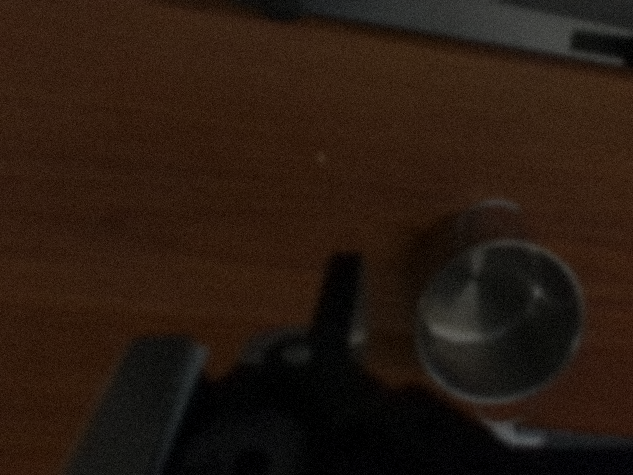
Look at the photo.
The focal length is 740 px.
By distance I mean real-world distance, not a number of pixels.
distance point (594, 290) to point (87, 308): 31.7cm
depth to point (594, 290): 47.0cm
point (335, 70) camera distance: 42.5cm
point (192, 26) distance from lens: 41.6cm
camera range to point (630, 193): 45.2cm
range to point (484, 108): 43.3cm
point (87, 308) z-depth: 47.5cm
